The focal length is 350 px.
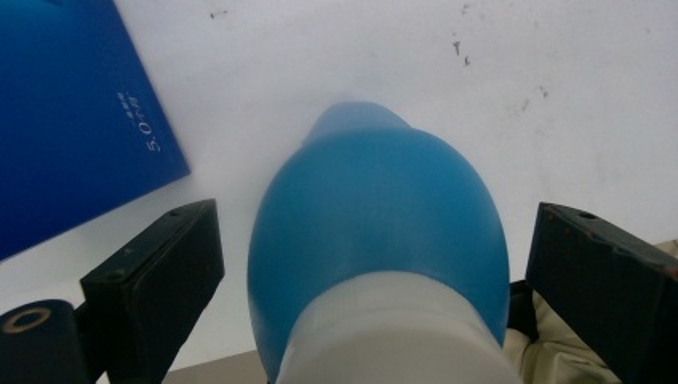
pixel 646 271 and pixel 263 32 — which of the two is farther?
pixel 263 32

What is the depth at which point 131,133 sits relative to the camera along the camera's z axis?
0.176 metres

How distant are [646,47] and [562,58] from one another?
49 millimetres

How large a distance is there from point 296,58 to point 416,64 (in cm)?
7.1

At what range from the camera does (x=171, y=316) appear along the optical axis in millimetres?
73

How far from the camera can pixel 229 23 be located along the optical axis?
0.654 ft

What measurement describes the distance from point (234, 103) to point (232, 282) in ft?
0.394

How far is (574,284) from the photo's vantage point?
0.080 meters

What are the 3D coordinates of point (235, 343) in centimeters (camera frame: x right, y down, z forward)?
(-7.5, 11.0, 25.2)

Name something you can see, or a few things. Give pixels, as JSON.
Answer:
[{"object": "bottle", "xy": [376, 216]}]

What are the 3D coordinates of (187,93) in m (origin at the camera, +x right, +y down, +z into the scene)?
(-0.091, -0.060, 0.208)

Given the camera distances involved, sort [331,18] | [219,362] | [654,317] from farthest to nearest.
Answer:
1. [219,362]
2. [331,18]
3. [654,317]

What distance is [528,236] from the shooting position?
0.231 m

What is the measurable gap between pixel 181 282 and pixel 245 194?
0.150 m

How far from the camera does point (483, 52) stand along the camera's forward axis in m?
0.204

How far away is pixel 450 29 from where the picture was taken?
201mm

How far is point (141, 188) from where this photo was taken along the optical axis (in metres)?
0.172

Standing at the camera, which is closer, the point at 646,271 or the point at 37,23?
the point at 646,271
